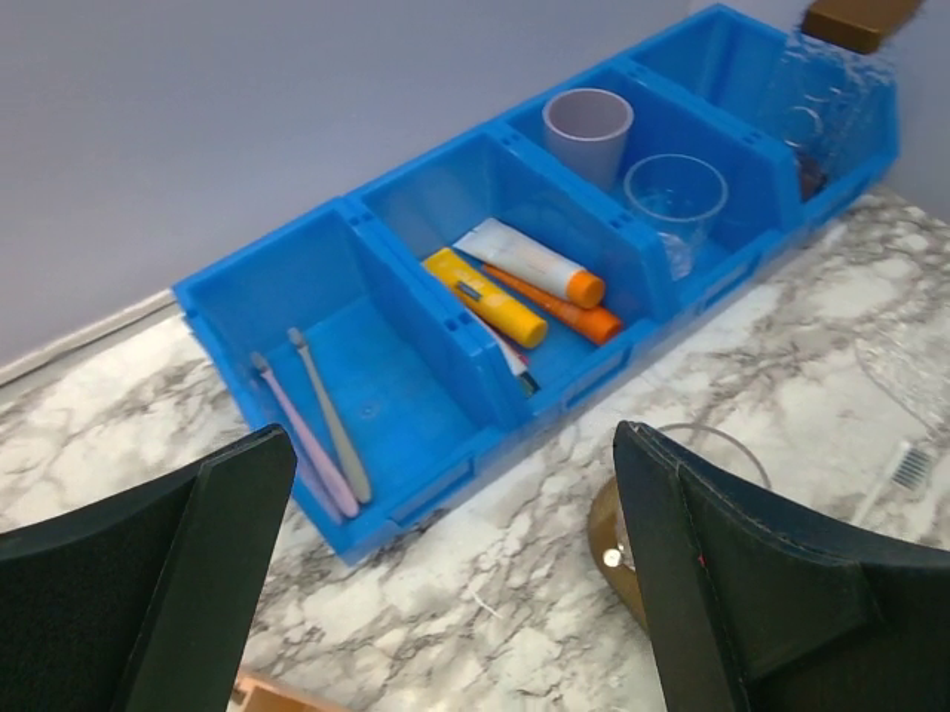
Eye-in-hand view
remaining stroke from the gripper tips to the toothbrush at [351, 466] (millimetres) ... 150
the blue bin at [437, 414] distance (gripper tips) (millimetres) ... 337
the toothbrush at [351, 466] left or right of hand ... left
